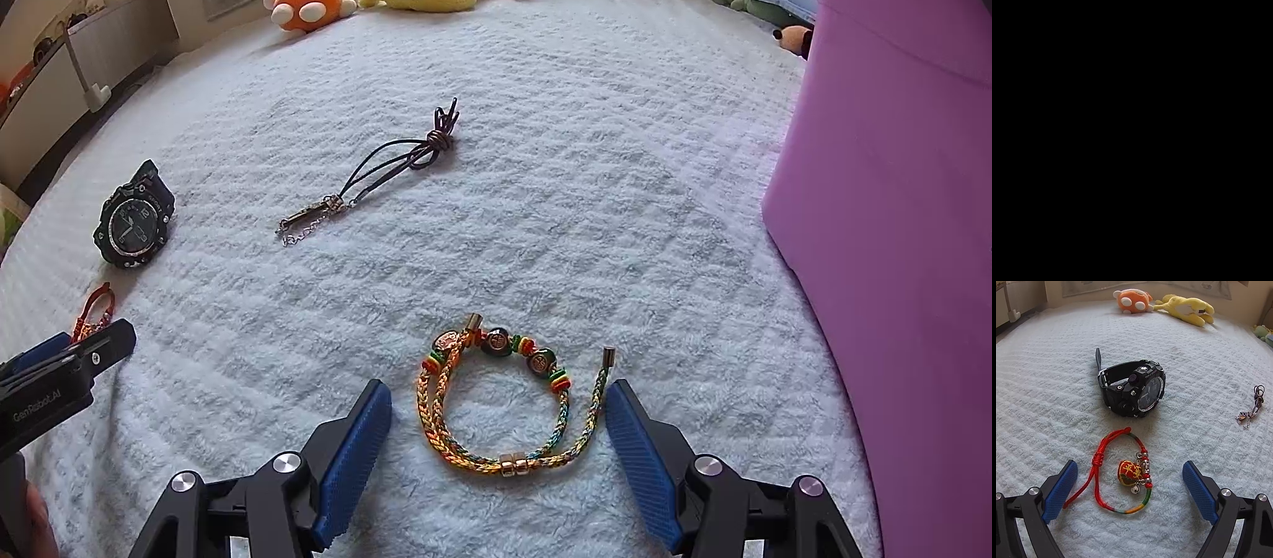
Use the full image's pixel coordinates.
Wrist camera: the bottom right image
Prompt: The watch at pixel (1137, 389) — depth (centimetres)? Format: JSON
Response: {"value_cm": 12.3}

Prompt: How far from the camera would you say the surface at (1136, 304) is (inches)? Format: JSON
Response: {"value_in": 14.8}

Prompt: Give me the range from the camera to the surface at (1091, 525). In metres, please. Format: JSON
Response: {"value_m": 0.085}

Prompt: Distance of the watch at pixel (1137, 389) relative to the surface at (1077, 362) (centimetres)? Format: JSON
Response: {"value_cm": 13.3}

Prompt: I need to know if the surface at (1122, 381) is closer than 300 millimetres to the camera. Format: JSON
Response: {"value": true}

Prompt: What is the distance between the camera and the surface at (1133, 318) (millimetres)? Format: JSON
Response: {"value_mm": 362}

